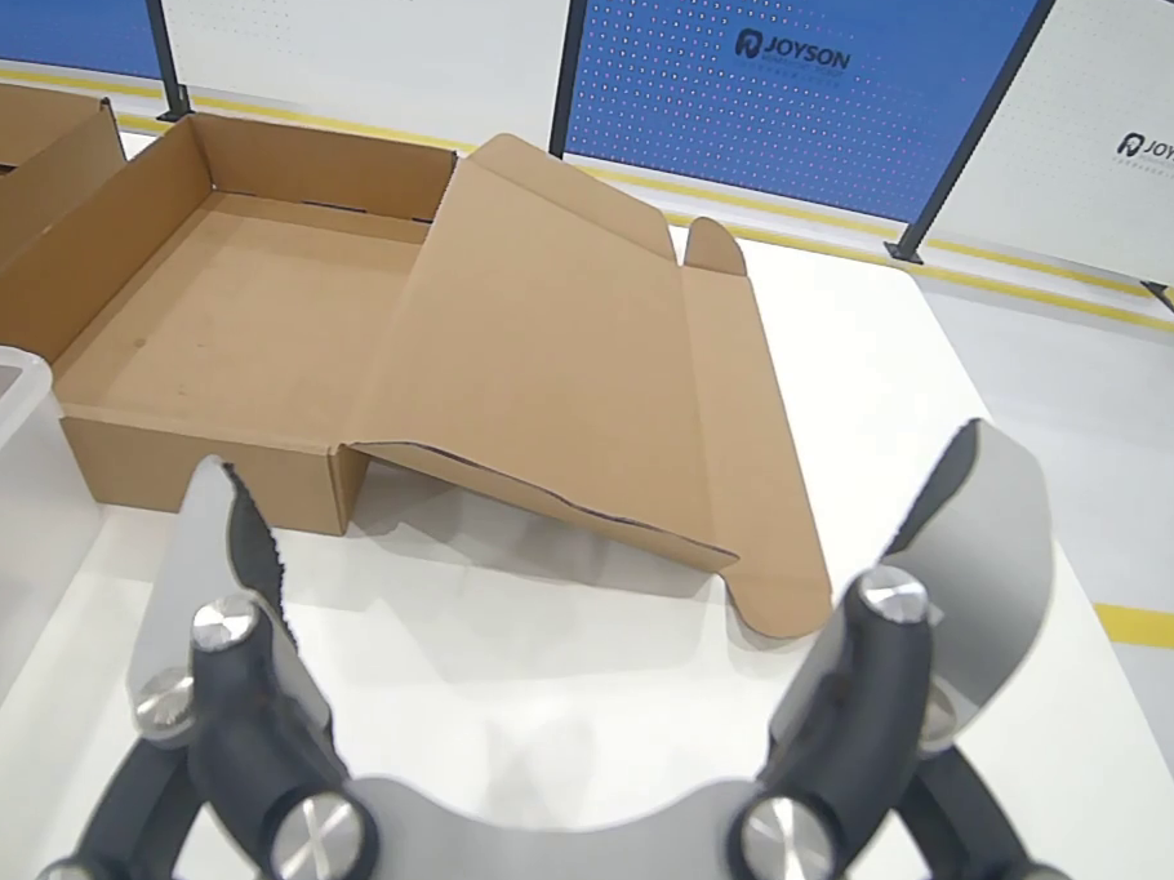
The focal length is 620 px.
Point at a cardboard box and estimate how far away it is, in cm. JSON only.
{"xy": [259, 297], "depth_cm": 42.8}
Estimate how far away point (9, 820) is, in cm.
21.3
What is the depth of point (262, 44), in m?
2.19
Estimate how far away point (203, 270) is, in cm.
43.8
